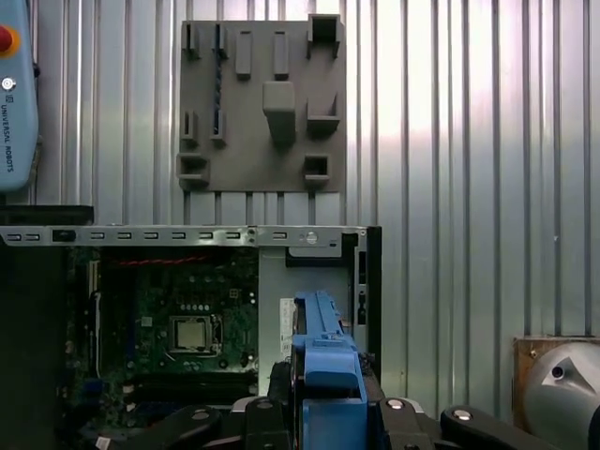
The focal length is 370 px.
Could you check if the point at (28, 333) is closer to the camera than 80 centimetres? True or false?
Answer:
True
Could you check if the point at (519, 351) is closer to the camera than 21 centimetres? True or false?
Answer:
False
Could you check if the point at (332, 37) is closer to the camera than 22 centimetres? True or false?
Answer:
False
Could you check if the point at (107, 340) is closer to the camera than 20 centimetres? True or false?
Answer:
False
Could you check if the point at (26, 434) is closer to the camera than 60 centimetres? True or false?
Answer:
True
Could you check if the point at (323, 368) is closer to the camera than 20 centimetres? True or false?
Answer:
True
